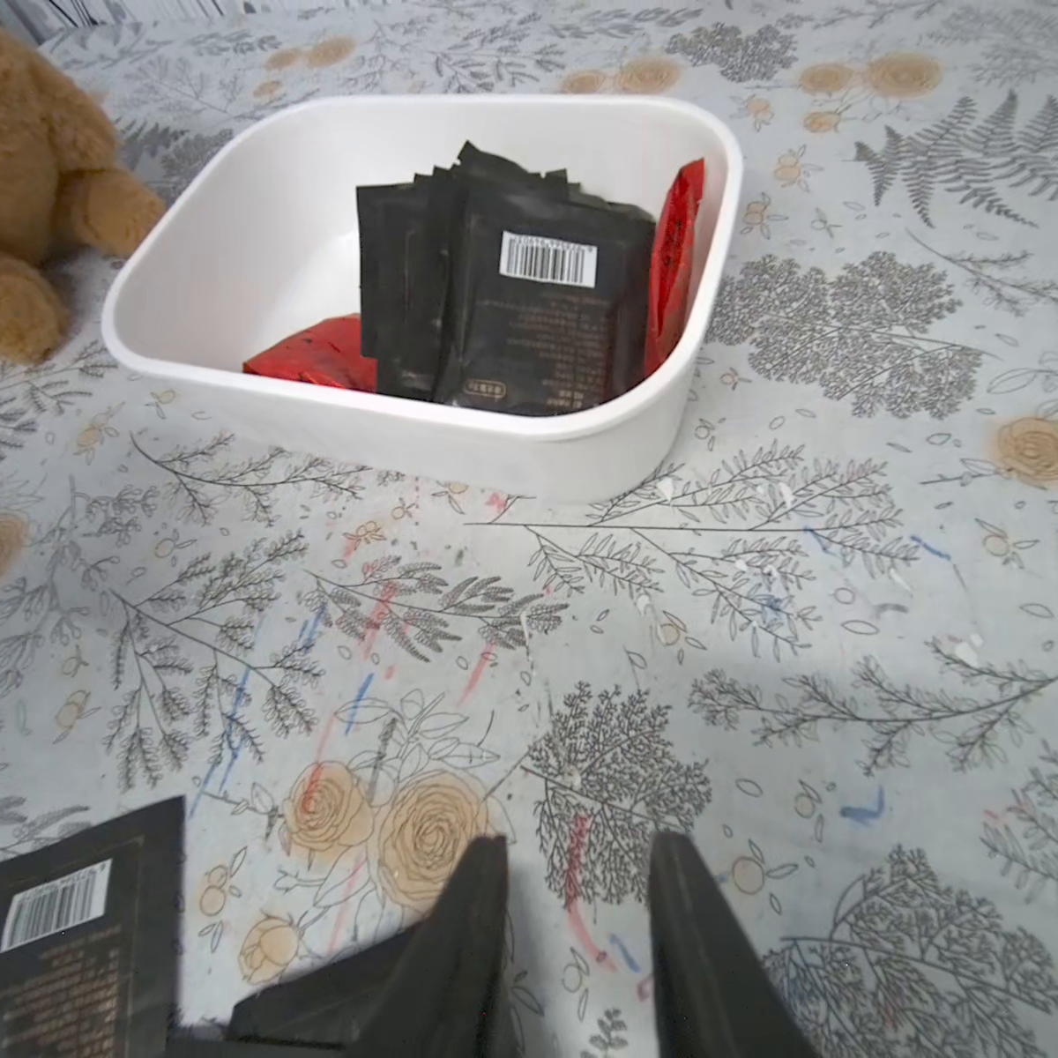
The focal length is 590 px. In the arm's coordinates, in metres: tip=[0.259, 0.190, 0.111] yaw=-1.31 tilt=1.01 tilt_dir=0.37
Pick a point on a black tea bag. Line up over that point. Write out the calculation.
Black tea bag: pixel (65, 960)
Going straight down, the gripper lands at: (634, 889)
Offset right in the image ≈ -0.187 m
Offset up in the image ≈ -0.021 m
Image right, in the arm's axes = (cos(yaw), sin(yaw)) = (cos(-1.31), sin(-1.31)) = (0.258, -0.966)
Image up, in the arm's axes = (-sin(yaw), cos(yaw)) = (0.966, 0.258)
Move = offset right × image right + offset up × image up = -0.187 × (0.258, -0.966) + (-0.021) × (0.966, 0.258) = (-0.069, 0.175) m
Target = tip + move = (0.259, 0.190) + (-0.069, 0.175) = (0.190, 0.365) m
Length of the move = √((-0.069)² + 0.175²) = 0.188 m
Lined up to begin with (within 0.02 m)? 0.188 ≥ 0.02, so no
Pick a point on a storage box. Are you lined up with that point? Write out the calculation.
Storage box: pixel (242, 270)
Going straight down, the gripper lands at: (634, 889)
Offset right in the image ≈ -0.181 m
Offset up in the image ≈ 0.246 m
Image right, in the arm's axes = (cos(yaw), sin(yaw)) = (cos(-1.31), sin(-1.31)) = (0.258, -0.966)
Image up, in the arm's axes = (-sin(yaw), cos(yaw)) = (0.966, 0.258)
Move = offset right × image right + offset up × image up = -0.181 × (0.258, -0.966) + 0.246 × (0.966, 0.258) = (0.191, 0.238) m
Target = tip + move = (0.259, 0.190) + (0.191, 0.238) = (0.450, 0.428) m
Length of the move = √(0.191² + 0.238²) = 0.305 m
Lined up (within 0.02 m)? 0.305 ≥ 0.02, so no
